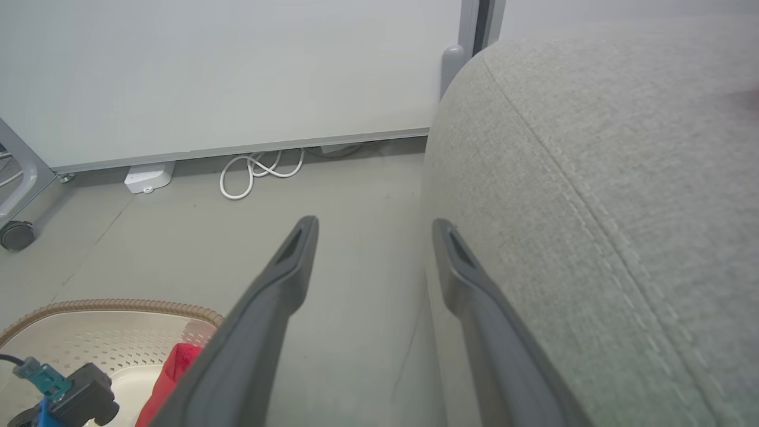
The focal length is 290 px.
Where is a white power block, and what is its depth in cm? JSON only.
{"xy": [147, 176], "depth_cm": 68.5}
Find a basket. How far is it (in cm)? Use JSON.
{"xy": [119, 309], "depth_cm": 30.9}
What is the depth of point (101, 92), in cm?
54.3
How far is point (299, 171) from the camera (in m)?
0.700
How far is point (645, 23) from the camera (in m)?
0.199
